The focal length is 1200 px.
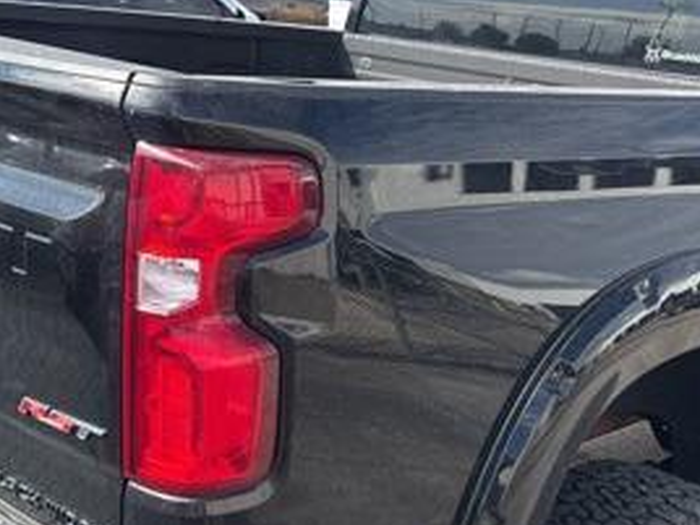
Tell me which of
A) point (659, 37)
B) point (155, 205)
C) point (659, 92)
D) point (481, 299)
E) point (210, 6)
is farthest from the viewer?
point (210, 6)

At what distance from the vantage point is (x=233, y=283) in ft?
5.06

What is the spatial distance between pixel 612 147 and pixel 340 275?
0.67 metres

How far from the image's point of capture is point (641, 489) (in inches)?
88.1

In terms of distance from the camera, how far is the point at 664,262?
212 centimetres

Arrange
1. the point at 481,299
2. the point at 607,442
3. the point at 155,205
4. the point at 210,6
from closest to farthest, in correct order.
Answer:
the point at 155,205 → the point at 481,299 → the point at 607,442 → the point at 210,6

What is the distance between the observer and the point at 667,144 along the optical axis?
2.16 meters

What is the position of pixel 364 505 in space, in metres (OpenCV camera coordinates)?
(0.02, 0.35, 1.71)

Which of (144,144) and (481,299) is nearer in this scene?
(144,144)

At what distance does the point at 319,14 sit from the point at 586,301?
1567 cm

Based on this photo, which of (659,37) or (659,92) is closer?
(659,92)

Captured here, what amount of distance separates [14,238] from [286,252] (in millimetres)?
405

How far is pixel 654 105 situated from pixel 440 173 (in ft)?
1.92

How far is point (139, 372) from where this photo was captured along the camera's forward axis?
158 cm

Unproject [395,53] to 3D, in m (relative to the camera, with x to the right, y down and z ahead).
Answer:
(0.14, -0.63, 3.67)

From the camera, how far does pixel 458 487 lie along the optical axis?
1823 millimetres

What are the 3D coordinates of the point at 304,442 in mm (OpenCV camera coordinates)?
(-60, 243, 1621)

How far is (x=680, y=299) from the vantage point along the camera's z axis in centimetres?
213

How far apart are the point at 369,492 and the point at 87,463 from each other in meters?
0.39

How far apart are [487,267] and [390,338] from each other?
23 centimetres

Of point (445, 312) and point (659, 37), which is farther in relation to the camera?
point (659, 37)

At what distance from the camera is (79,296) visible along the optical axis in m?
1.62

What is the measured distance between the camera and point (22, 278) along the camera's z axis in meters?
1.71
